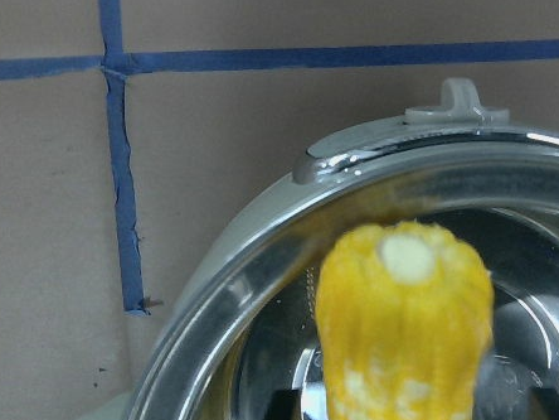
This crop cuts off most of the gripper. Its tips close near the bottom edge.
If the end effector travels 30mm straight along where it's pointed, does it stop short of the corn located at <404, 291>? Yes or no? No
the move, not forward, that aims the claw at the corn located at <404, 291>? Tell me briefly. Go 1mm left and 31mm up.
